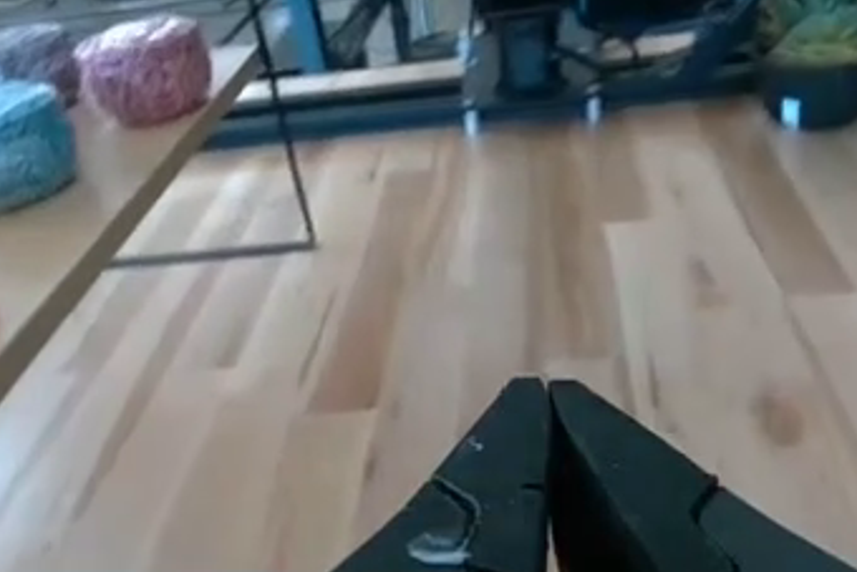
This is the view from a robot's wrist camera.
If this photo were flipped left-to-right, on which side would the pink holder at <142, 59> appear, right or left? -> Right.
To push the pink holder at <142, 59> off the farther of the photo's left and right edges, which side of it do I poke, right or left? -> Left.
